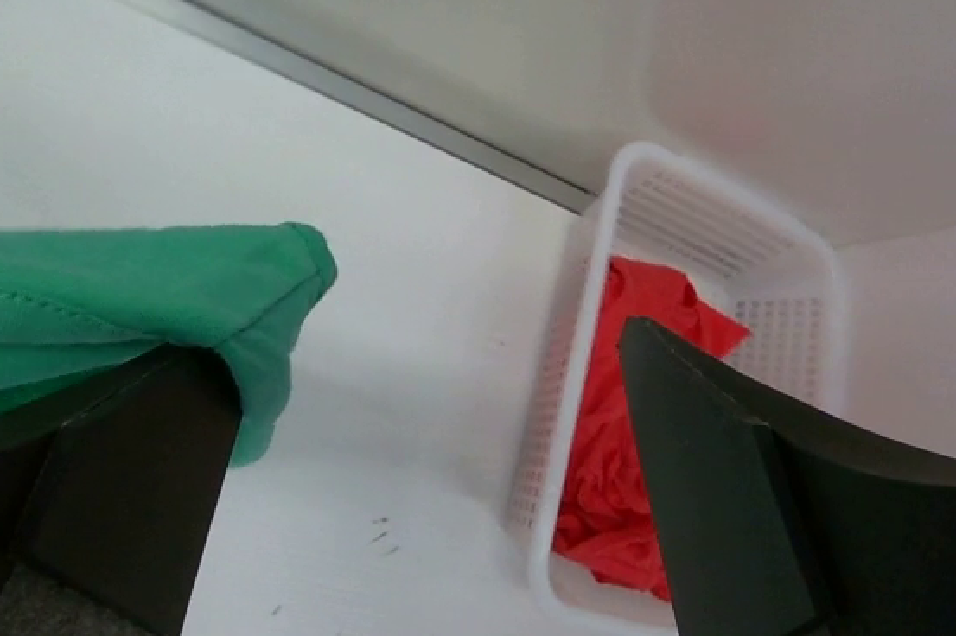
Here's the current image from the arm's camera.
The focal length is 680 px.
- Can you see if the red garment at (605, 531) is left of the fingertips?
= no
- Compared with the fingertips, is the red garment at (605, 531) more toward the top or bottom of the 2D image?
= bottom
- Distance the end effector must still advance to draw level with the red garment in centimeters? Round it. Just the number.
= 7
